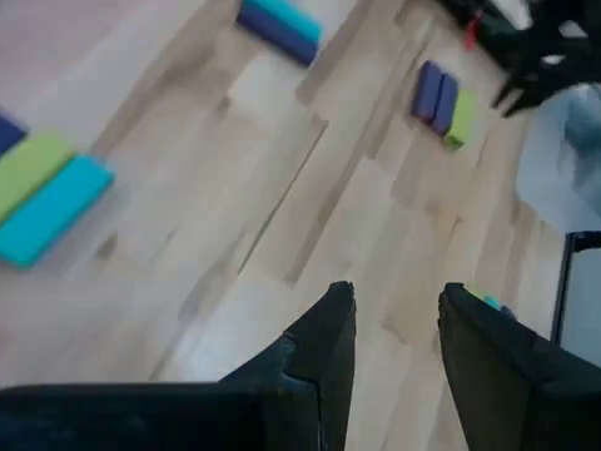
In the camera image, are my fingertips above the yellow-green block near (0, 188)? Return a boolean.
False.

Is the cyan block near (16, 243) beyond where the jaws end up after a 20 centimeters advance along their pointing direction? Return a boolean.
False

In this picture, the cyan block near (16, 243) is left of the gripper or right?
In this image, the cyan block near (16, 243) sits on the gripper's left.

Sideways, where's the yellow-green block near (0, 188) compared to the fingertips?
The horizontal offset in the image from the tool tip to the yellow-green block near (0, 188) is 21.9 centimeters left.

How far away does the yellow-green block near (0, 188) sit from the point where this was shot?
In camera coordinates, the yellow-green block near (0, 188) has a depth of 23.2 centimeters.

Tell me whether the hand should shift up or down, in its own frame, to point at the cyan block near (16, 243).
In the gripper's frame, pointing straight at the cyan block near (16, 243) requires the gripper to move down.

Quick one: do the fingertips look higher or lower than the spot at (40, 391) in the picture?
The fingertips are higher in the picture.

